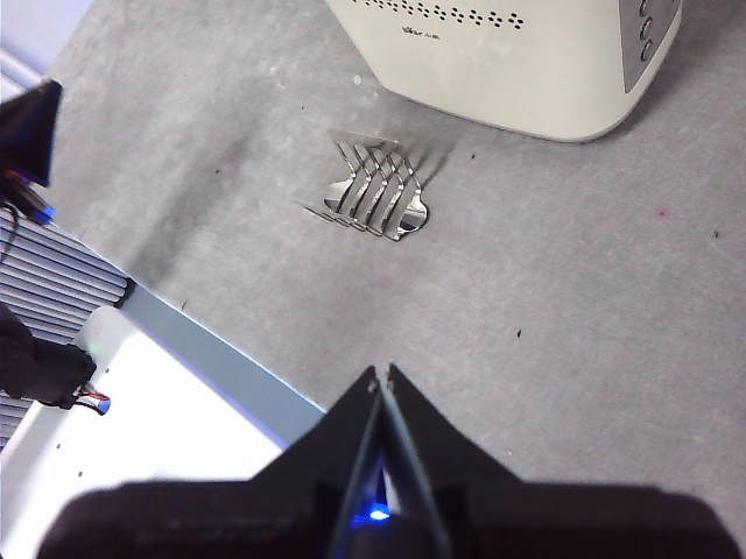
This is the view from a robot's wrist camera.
Prompt: Does the end effector have to travel left to line up with the toaster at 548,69?
Response: No.

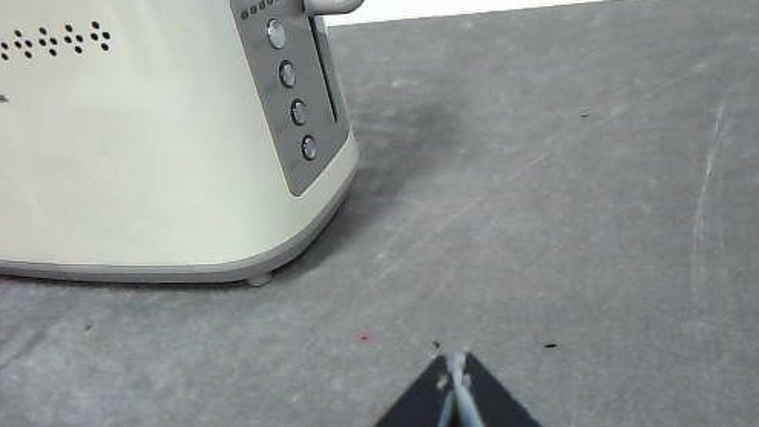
Prompt: Does the end effector have to travel left to line up with the toaster?
Response: Yes.

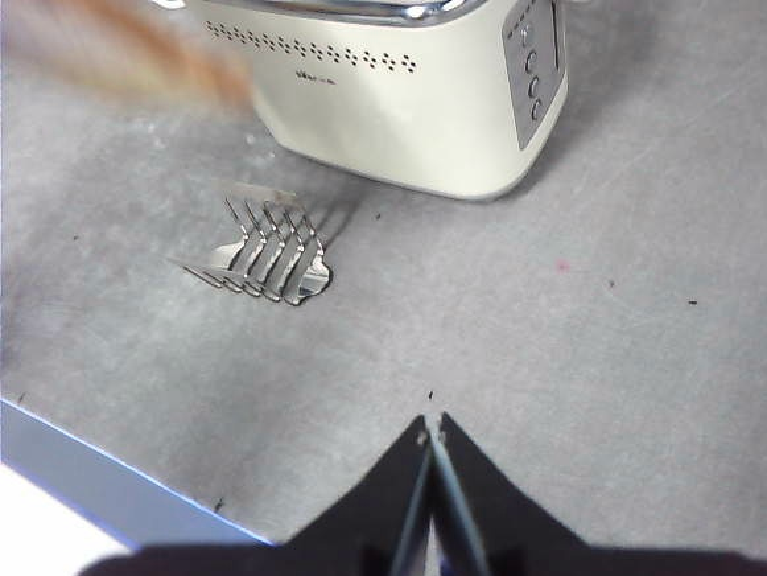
Prompt: Does the end effector have to travel left to line up with the button at 526,32?
Response: No.

